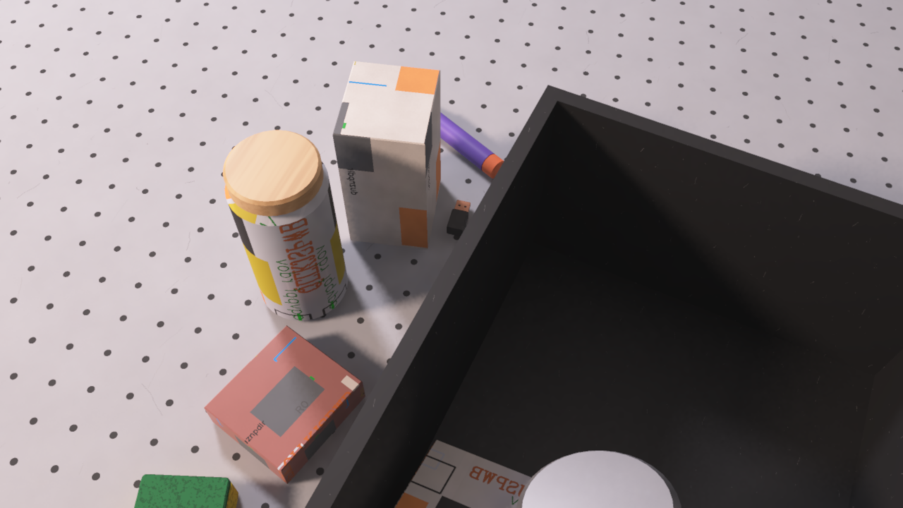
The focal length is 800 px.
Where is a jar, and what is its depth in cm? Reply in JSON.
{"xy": [287, 223], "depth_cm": 51.9}
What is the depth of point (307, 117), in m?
0.75
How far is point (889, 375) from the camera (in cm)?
57.3
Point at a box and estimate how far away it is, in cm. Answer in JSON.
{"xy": [286, 403], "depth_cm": 56.3}
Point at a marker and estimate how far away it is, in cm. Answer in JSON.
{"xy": [470, 147], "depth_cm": 70.8}
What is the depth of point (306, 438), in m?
0.55
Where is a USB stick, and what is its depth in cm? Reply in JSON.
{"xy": [458, 218], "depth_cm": 67.4}
